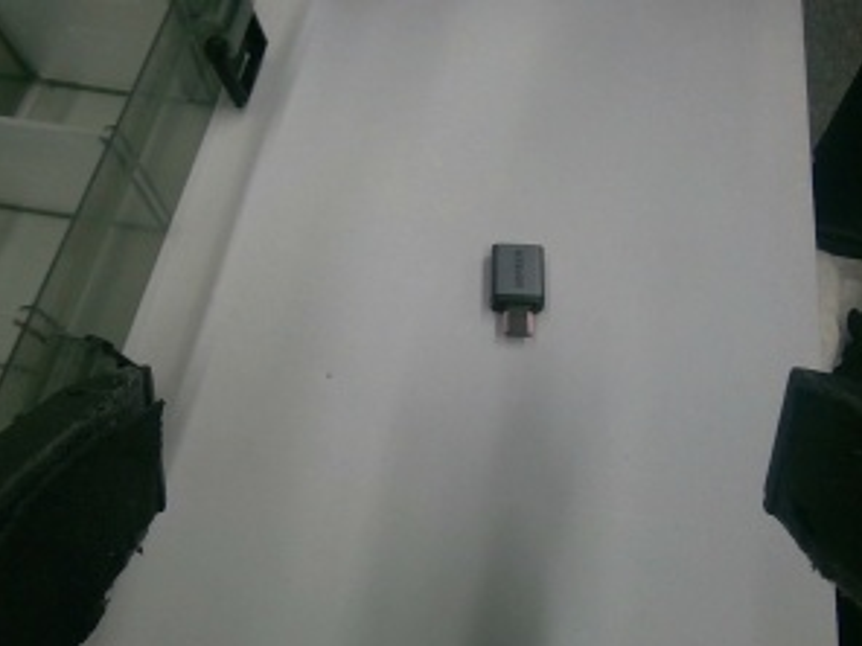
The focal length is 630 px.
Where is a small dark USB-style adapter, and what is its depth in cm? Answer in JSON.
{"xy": [516, 269], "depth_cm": 17.3}
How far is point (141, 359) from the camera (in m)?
0.174
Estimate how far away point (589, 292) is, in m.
0.180
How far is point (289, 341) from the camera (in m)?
0.176
